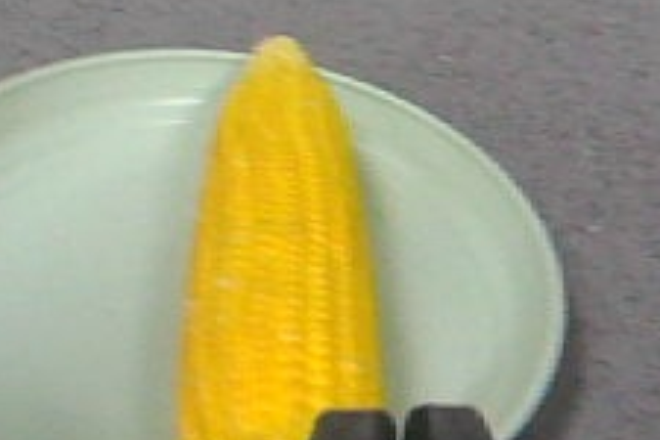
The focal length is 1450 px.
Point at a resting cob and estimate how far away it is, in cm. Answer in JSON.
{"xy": [283, 303], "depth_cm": 35.7}
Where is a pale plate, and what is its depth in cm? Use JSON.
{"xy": [16, 242], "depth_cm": 40.2}
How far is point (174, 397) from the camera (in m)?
0.364
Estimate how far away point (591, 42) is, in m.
0.547
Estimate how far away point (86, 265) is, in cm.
40.0
